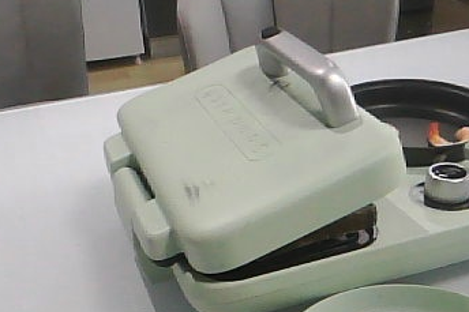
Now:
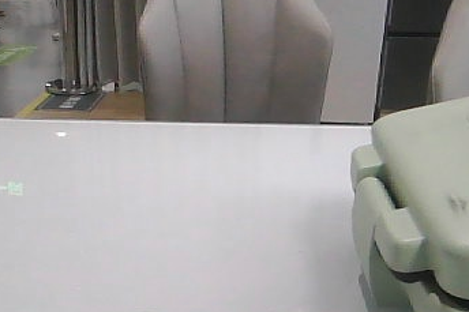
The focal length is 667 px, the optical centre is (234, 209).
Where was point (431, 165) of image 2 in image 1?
[169, 153]
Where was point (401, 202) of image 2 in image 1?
[152, 190]
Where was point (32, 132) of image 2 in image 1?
out of view
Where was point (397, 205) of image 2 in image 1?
[149, 192]
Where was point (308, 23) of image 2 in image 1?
out of view
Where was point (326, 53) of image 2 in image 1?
[75, 1]
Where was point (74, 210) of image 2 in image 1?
out of view
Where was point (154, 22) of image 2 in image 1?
out of view
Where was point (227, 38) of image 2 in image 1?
out of view
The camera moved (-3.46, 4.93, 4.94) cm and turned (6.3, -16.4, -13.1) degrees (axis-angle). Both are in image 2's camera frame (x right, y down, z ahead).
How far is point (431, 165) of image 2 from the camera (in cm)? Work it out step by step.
Match in image 1: (169, 153)
Lens distortion: small
Corrected for the turn = (169, 153) rotated by (-6.3, 16.4, 13.1) degrees = (366, 235)
Shift in y = 235 - 165 = 70 px
Pixels from centre = 235 - 209 = 26 px
Depth = (focal length * move down - pixels from centre * move ahead) / shift = (667 * 4.93 - 26 * 4.94) / 70 = (3288.31 - 128.44) / 70 = 3159.87 / 70 = 45.1 cm
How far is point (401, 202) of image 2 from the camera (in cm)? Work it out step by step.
Match in image 1: (152, 190)
Lens distortion: small
Corrected for the turn = (152, 190) rotated by (-6.3, 16.4, 13.1) degrees = (341, 267)
Shift in y = 267 - 202 = 65 px
Pixels from centre = 267 - 209 = 58 px
Depth = (focal length * move down - pixels from centre * move ahead) / shift = (667 * 4.93 - 58 * 4.94) / 65 = (3288.31 - 286.52) / 65 = 3001.79 / 65 = 46.2 cm
